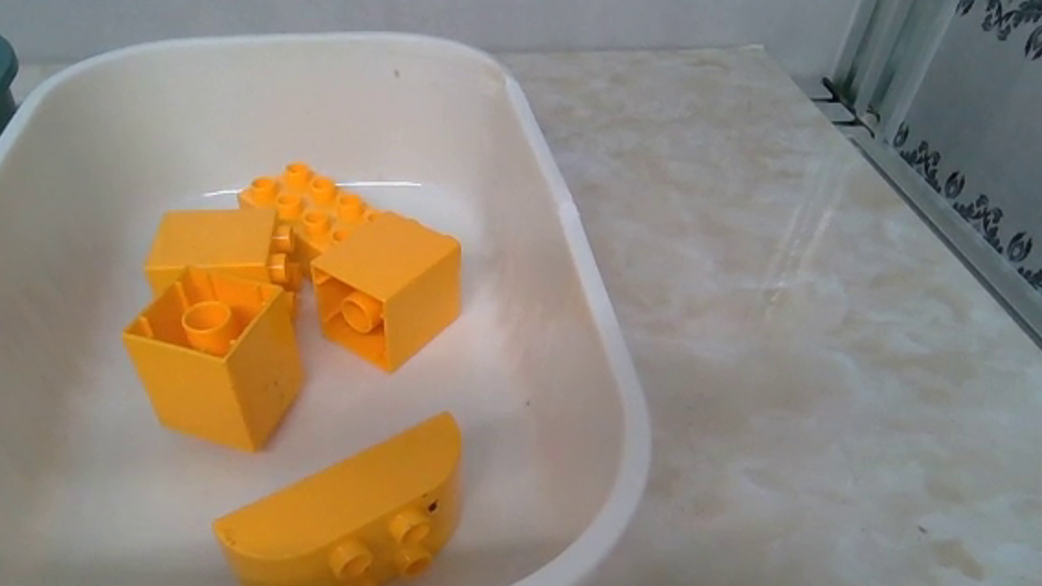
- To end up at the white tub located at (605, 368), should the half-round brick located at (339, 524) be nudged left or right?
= right
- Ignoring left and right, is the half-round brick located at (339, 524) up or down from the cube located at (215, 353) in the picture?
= down
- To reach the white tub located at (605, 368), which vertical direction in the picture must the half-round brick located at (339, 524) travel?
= up
